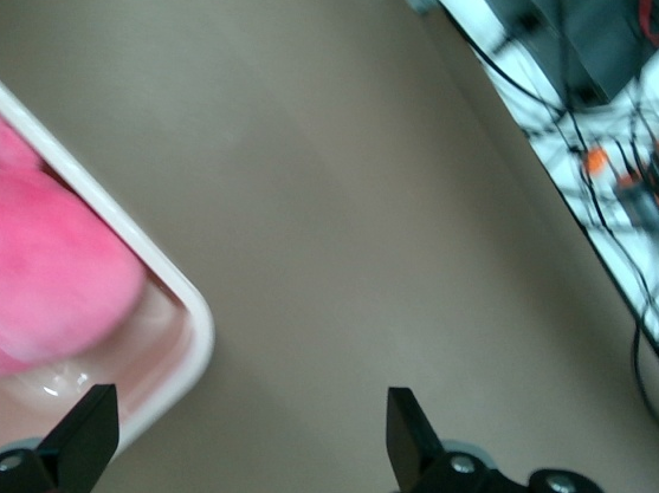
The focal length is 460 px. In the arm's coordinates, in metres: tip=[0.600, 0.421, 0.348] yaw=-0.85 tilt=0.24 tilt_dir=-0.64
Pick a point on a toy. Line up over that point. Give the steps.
Toy: pixel (5, 289)
Spot straight below the gripper: (202, 267)
Offset right in the image ≈ -0.145 m
Offset up in the image ≈ 0.013 m (as if seen from straight overhead; perspective puts the point's pixel below the landing spot)
Image right, in the arm's axes = (cos(yaw), sin(yaw)) = (cos(-0.85), sin(-0.85)) = (0.660, -0.751)
Image up, in the arm's axes = (-sin(yaw), cos(yaw)) = (0.751, 0.660)
Move = offset right × image right + offset up × image up = -0.145 × (0.660, -0.751) + 0.013 × (0.751, 0.660) = (-0.086, 0.117) m
New position = tip + move = (0.600, 0.421) + (-0.086, 0.117) = (0.514, 0.538) m
Distance to move = √((-0.086)² + 0.117²) = 0.145 m
Already lined up (within 0.02 m)? 0.145 ≥ 0.02, so no
